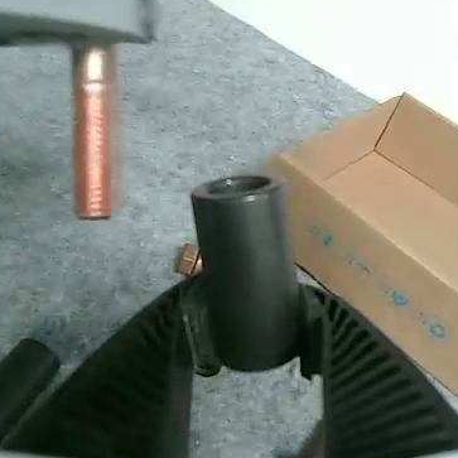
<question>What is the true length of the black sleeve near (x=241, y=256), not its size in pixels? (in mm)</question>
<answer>38 millimeters</answer>
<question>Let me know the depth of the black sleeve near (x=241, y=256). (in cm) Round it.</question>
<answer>10 centimeters</answer>
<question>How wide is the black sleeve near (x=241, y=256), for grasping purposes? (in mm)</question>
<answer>17 millimeters</answer>
